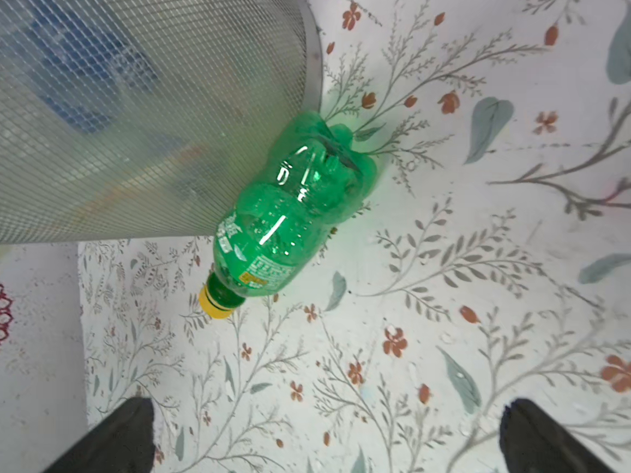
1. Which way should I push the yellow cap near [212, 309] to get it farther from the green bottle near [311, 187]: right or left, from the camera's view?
Left
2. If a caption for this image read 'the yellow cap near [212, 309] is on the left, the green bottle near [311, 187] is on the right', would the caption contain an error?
No
